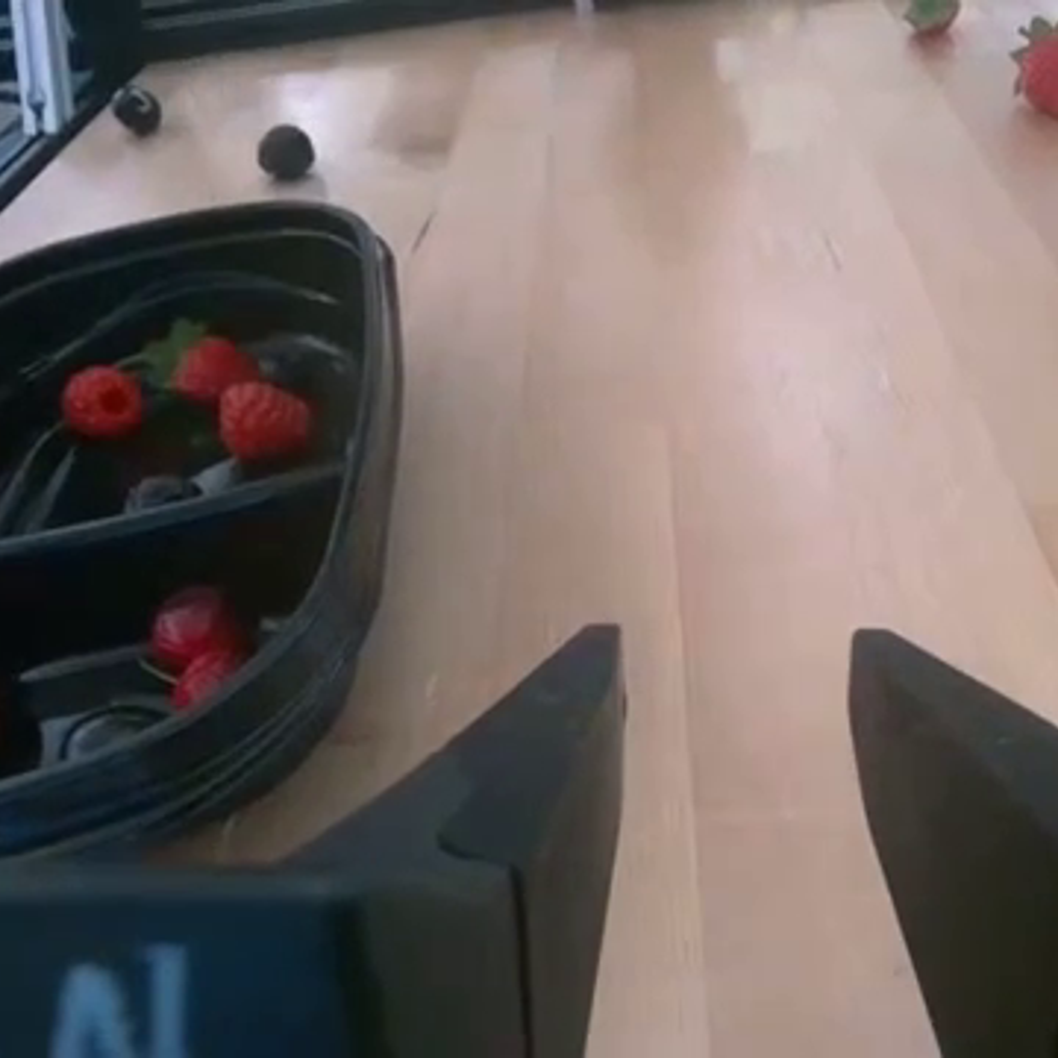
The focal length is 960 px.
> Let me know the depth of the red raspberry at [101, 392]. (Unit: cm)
Approx. 30.7 cm.
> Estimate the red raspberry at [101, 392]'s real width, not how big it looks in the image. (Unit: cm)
Approx. 2.3 cm.
